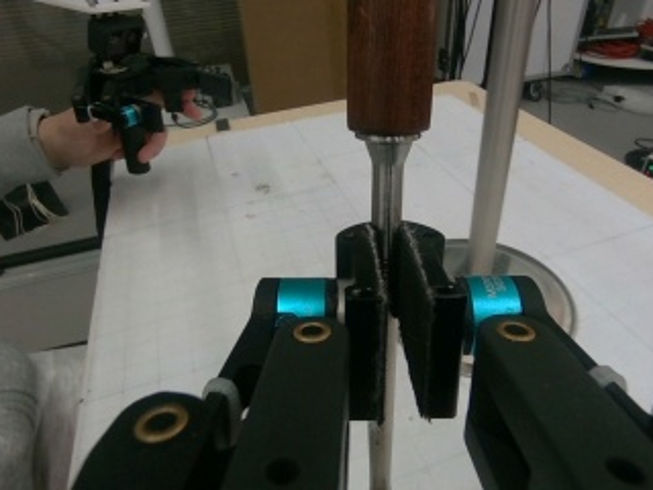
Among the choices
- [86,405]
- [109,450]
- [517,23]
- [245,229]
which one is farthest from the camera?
[245,229]

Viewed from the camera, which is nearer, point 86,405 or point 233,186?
point 86,405

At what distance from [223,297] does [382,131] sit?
29.9 cm

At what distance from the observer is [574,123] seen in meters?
2.07

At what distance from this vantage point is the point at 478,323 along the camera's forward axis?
7.7 centimetres

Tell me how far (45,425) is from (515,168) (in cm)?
52.5

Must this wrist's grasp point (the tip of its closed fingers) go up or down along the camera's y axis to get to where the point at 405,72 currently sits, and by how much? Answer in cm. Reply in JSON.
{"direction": "up", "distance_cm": 4.0}

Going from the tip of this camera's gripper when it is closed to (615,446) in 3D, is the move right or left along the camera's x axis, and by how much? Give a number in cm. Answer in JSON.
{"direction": "right", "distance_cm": 1.8}

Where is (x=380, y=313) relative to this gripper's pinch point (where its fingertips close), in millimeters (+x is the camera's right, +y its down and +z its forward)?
(-3, 6, -35)

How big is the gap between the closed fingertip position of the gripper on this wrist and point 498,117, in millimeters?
179

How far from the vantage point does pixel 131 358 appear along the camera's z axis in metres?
0.33

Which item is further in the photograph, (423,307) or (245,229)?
(245,229)

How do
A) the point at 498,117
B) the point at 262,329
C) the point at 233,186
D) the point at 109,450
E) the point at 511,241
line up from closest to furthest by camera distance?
the point at 109,450 < the point at 262,329 < the point at 498,117 < the point at 511,241 < the point at 233,186

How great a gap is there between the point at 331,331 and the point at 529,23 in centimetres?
22.1

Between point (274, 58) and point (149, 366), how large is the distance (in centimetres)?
183.2

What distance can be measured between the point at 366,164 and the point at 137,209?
0.26 metres

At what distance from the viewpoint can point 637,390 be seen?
267mm

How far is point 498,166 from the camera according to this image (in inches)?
10.47

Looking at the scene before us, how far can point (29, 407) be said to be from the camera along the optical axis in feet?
1.20

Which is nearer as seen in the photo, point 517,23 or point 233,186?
point 517,23

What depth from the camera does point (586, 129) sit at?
200.9cm

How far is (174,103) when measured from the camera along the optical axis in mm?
452

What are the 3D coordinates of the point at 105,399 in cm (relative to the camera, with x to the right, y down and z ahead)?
(-14.8, 10.3, 30.0)

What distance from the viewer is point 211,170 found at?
552 millimetres

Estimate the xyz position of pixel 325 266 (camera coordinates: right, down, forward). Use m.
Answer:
(-0.001, 0.019, 0.386)

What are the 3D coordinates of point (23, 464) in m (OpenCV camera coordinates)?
(-0.220, 0.159, 0.327)

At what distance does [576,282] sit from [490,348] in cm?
33.2
